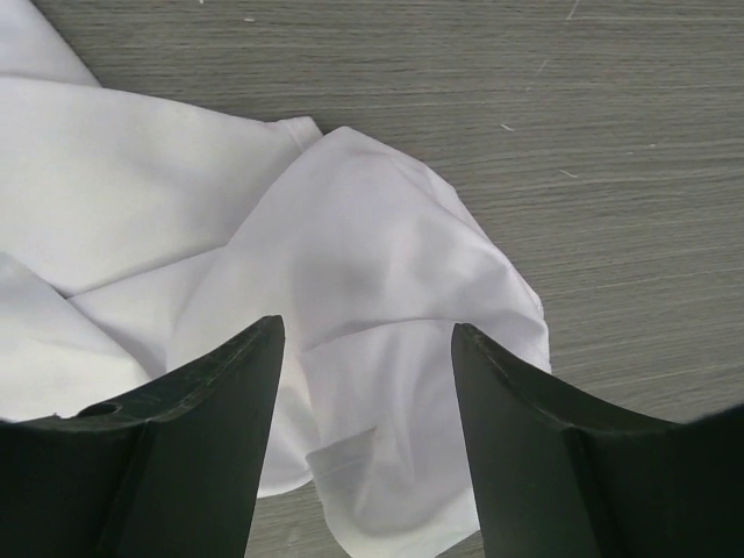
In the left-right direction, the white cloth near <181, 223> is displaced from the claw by 9 centimeters to the left.
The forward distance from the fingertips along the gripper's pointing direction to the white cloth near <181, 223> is 7 centimeters.
